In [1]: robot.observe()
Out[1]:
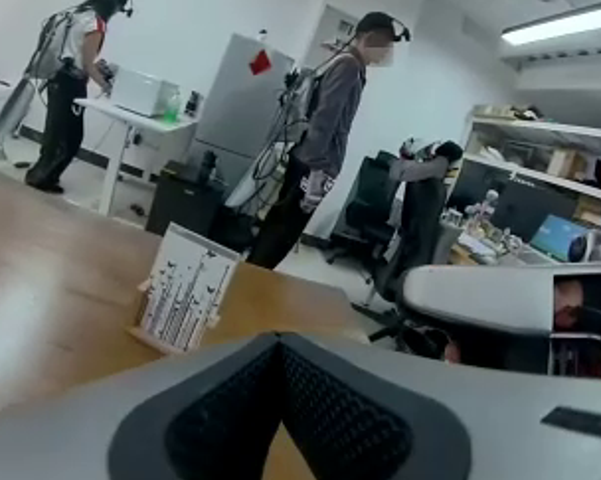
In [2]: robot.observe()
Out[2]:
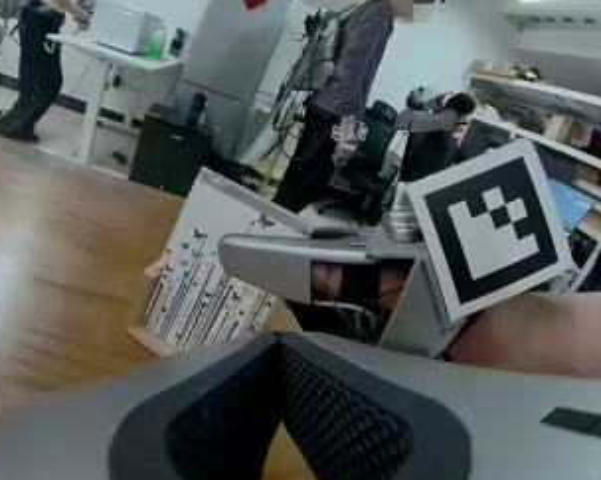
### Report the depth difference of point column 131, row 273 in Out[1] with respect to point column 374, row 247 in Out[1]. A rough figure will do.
-2.6 metres

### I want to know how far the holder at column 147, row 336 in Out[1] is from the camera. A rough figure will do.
0.3 metres

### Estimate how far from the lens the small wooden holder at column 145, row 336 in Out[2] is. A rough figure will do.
0.2 metres

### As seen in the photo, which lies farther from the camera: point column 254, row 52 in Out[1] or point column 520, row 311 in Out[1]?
point column 254, row 52 in Out[1]

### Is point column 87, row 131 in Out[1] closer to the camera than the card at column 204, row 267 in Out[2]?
nope

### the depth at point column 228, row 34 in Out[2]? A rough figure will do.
1.6 metres

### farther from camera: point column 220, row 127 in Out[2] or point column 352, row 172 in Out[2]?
point column 352, row 172 in Out[2]

